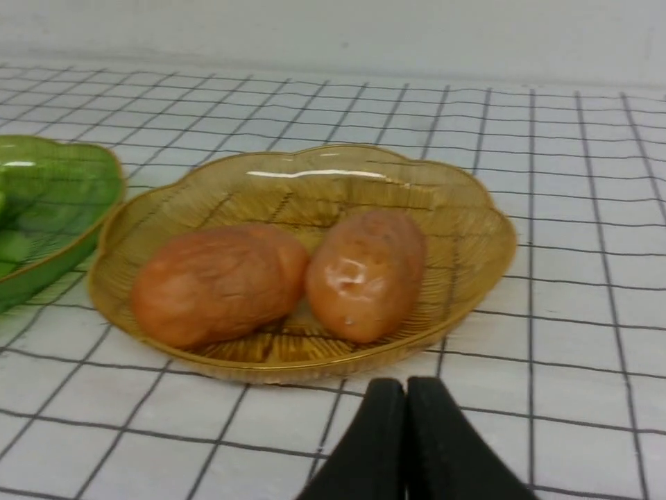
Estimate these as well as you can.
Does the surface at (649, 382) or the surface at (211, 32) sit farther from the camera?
The surface at (211, 32)
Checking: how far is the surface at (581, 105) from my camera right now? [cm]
66.8 cm
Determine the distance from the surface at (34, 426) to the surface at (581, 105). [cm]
59.2 cm
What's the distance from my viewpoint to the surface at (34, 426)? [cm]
32.2 cm
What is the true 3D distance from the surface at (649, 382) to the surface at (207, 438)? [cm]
22.6 cm
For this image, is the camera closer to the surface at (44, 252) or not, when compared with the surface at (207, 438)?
No
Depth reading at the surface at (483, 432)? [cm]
29.6 cm
